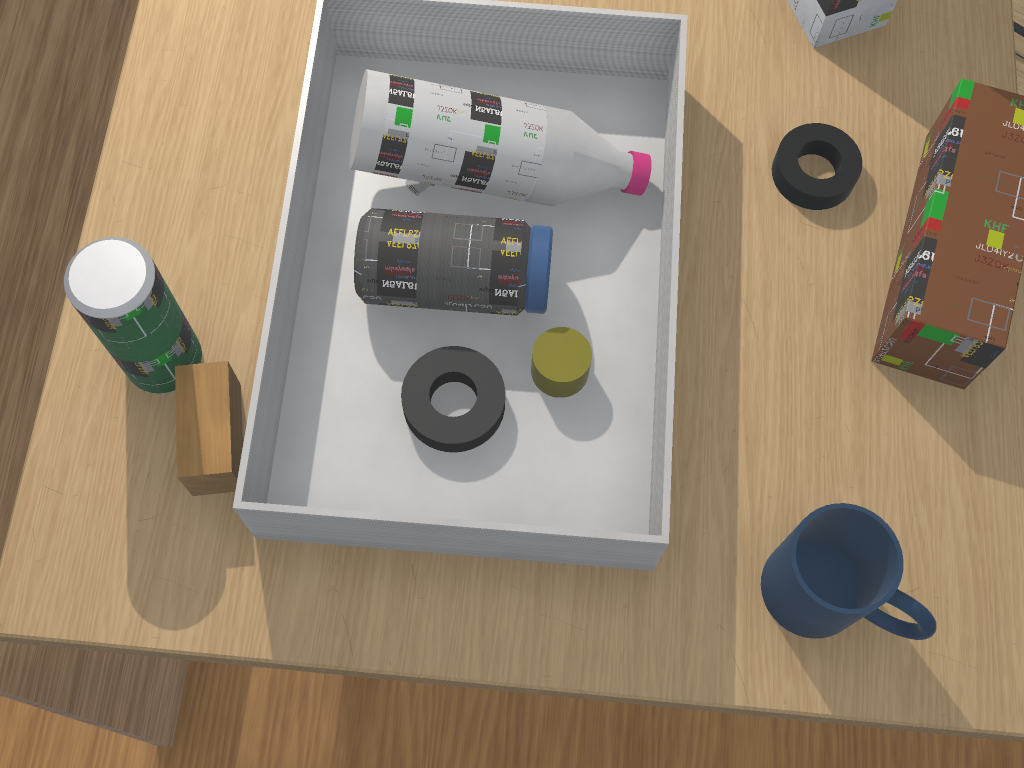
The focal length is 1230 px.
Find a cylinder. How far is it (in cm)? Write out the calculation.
Pixel: (561, 362)
Edges: (561, 327), (561, 397)
Span in the image = 397 - 327 = 70 px
True span ≈ 4.7 cm
Distance = focal length · true span / span in the image = 1230 · 4.7 / 70 = 82.6 cm
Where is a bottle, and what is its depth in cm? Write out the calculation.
Pixel: (485, 143)
Edges: (354, 118), (649, 177)
Span in the image = √((649 - 354)² + (177 - 118)²) = 301 px
True span ≈ 21.0 cm
Distance = focal length · true span / span in the image = 1230 · 21.0 / 301 = 85.8 cm
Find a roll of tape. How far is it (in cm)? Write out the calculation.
Pixel: (447, 371)
Edges: (453, 346), (453, 451)
Span in the image = 451 - 346 = 105 px
True span ≈ 7.2 cm
Distance = focal length · true span / span in the image = 1230 · 7.2 / 105 = 84.3 cm
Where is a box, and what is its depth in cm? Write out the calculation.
Pixel: (960, 242)
Edges: (932, 379), (1003, 90)
Span in the image = √((1003 - 932)² + (379 - 90)²) = 298 px
True span ≈ 20.5 cm
Distance = focal length · true span / span in the image = 1230 · 20.5 / 298 = 84.6 cm
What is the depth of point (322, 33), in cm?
86.9
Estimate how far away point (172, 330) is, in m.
0.77
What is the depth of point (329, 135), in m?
0.91
